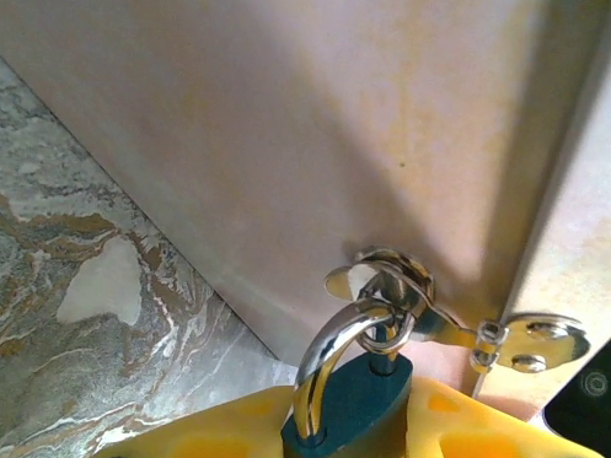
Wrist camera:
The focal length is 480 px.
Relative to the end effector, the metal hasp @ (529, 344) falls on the right.
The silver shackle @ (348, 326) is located 1.2 inches from the end effector's fingertips.
